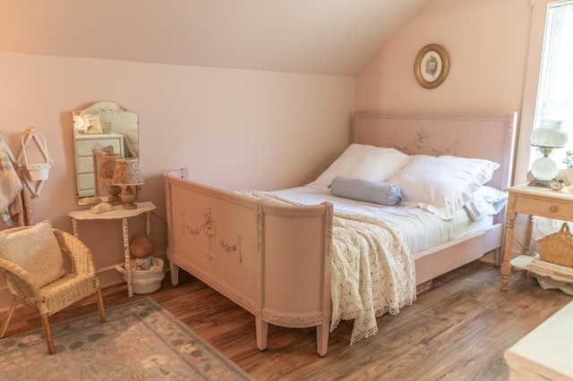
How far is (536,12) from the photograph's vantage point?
3258 mm

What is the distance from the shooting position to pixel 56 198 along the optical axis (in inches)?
115

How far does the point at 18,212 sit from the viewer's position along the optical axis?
268 centimetres

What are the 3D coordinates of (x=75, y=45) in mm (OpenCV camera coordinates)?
(-1330, -918, 2766)

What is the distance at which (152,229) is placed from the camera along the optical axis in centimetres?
339

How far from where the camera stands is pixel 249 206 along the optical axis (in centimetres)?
231

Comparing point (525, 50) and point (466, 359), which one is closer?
point (466, 359)

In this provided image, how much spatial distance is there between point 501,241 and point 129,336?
2930 millimetres

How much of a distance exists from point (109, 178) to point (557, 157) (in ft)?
10.8

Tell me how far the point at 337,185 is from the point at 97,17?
2031 millimetres

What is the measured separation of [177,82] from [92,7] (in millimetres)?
841

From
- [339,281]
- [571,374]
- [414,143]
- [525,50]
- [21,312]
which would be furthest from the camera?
[414,143]

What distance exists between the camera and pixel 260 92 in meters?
3.79

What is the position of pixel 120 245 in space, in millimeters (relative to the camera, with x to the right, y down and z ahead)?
(-1219, 404, 3219)

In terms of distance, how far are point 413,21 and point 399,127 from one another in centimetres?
96

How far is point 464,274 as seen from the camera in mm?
3449

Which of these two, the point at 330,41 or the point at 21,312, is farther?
the point at 330,41

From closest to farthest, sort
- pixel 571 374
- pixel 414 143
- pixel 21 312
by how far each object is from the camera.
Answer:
pixel 571 374 → pixel 21 312 → pixel 414 143

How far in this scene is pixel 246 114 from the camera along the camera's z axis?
373cm

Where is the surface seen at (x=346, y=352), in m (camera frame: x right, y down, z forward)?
(0.32, 0.87, 2.35)

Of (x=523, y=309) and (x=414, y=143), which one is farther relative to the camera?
(x=414, y=143)

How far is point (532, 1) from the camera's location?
3.28m

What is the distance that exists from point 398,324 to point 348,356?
0.49 metres
